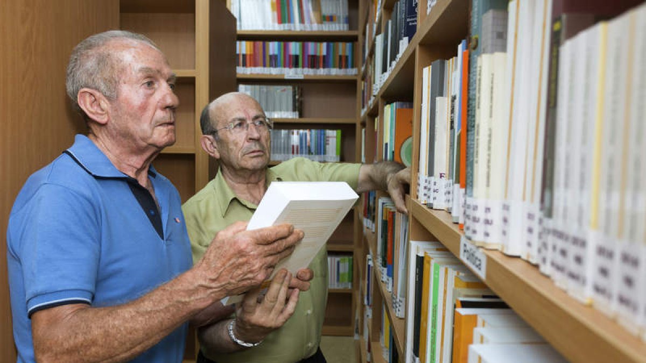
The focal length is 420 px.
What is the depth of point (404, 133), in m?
1.439
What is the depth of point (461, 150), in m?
0.629
